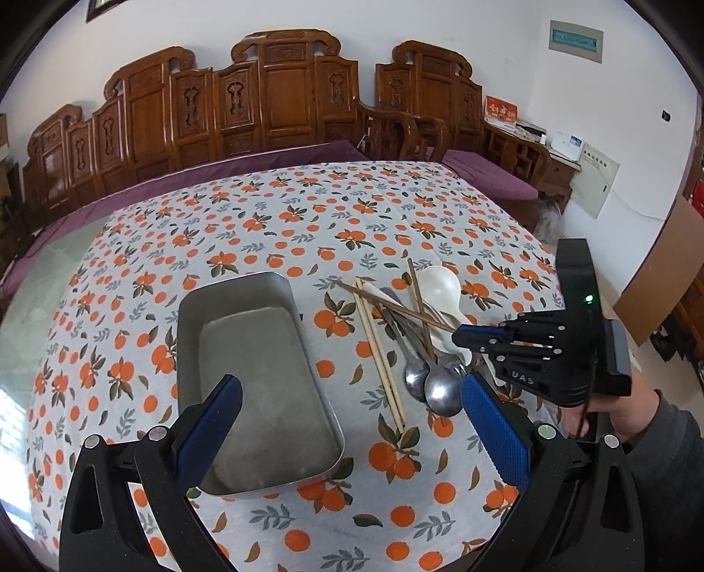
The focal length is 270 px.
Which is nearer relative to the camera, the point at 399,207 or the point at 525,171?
the point at 399,207

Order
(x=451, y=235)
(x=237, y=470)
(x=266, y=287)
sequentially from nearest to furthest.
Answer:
(x=237, y=470)
(x=266, y=287)
(x=451, y=235)

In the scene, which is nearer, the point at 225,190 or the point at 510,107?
the point at 225,190

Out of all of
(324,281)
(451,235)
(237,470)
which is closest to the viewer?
(237,470)

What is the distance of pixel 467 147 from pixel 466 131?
0.103 m

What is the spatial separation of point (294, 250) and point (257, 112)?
3.470ft

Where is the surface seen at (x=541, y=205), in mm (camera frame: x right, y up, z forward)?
(1247, 614, 1377)

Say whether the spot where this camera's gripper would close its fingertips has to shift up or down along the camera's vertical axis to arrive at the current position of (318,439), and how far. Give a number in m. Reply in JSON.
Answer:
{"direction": "down", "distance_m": 0.091}

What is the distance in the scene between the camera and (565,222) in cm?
138.8

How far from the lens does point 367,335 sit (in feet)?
0.985

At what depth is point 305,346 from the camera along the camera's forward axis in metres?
0.278

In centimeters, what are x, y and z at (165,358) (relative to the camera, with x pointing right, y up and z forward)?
(-21.6, -6.8, 25.5)

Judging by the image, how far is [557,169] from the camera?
1.124 meters

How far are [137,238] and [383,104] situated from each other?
1.297 meters

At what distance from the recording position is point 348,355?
0.281m

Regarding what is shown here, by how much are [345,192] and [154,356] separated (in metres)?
0.467

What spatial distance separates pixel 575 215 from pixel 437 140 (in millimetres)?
1315

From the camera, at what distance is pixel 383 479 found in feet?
0.640

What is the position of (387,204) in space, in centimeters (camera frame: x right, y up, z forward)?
(7.2, 19.0, 51.7)

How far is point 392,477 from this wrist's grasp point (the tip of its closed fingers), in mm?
141

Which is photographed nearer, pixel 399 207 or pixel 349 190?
pixel 399 207

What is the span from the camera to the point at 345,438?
221 millimetres

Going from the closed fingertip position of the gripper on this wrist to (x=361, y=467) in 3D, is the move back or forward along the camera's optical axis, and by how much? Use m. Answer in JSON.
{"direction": "forward", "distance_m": 0.072}

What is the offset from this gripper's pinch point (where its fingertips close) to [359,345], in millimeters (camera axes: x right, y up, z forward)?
(9, -15, 160)

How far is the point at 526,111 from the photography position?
52.80 inches

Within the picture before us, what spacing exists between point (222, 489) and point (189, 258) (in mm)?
341

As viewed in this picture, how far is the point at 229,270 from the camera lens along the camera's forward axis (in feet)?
1.179
